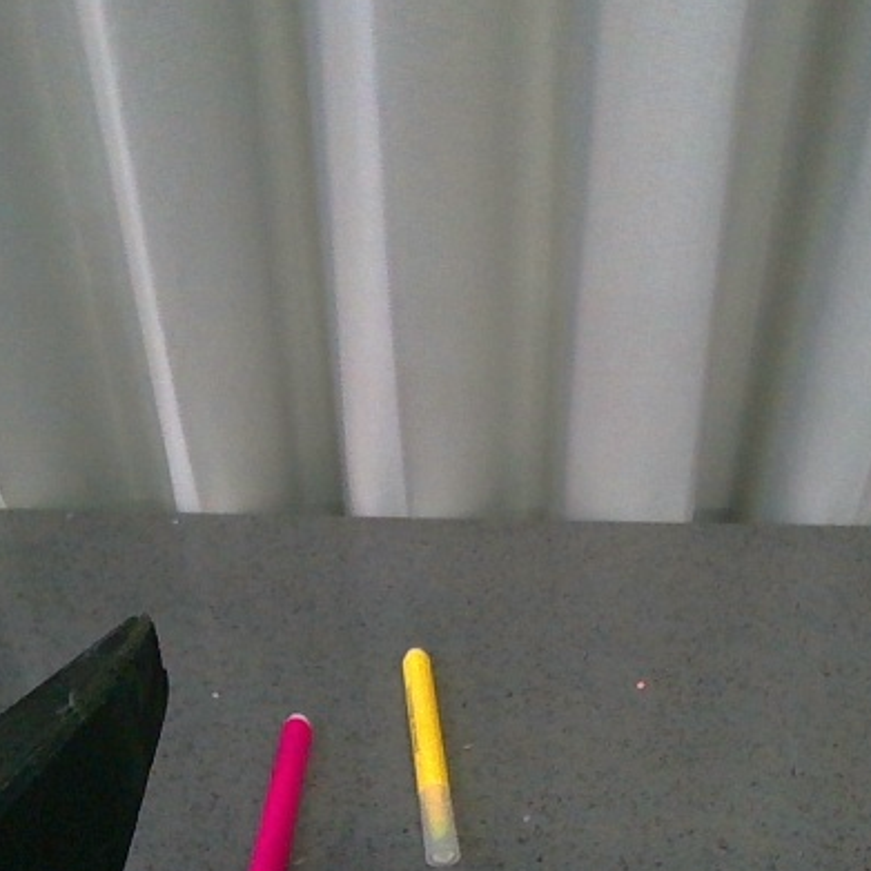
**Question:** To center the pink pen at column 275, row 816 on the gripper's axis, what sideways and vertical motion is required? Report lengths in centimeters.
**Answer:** Shift 8.6 cm to the left and 28.6 cm down.

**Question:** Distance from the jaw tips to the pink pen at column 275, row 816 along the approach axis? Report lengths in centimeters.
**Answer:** Close to 19.5 cm.

